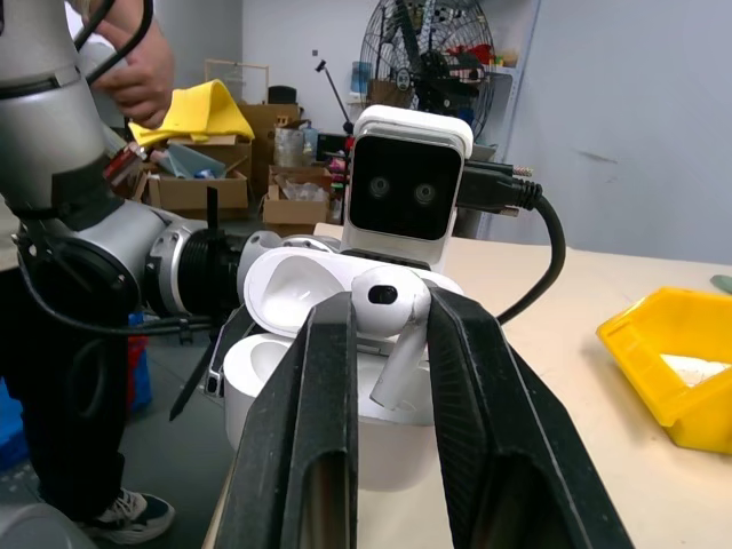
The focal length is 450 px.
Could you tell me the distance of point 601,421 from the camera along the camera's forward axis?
336 mm

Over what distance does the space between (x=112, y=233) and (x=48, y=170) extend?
4.6cm

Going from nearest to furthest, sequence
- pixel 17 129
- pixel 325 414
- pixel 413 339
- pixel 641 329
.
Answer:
1. pixel 325 414
2. pixel 413 339
3. pixel 17 129
4. pixel 641 329

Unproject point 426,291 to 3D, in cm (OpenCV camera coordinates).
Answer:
(1.5, 0.4, 9.8)

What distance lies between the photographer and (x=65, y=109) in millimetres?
228

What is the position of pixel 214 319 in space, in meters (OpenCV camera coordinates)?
(-0.088, 0.029, 0.274)

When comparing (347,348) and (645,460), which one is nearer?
(347,348)

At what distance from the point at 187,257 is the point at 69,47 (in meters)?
0.121

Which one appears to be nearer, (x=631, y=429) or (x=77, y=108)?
(x=77, y=108)

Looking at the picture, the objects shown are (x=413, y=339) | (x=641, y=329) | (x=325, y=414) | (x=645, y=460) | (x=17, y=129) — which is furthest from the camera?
(x=641, y=329)

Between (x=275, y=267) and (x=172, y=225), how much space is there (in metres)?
0.172

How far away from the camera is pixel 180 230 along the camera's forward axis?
270 millimetres

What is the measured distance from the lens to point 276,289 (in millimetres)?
141

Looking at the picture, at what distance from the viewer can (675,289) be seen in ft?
1.317

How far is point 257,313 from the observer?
0.437 ft

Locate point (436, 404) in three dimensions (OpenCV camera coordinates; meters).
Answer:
(0.014, 0.024, 0.082)

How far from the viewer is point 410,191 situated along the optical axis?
0.527 ft

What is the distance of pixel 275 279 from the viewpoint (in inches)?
5.52

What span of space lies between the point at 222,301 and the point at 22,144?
126mm

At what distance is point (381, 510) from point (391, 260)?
140mm

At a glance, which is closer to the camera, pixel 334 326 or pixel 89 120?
pixel 334 326

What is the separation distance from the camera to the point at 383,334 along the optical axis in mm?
98

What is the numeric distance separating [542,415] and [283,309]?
0.090 meters
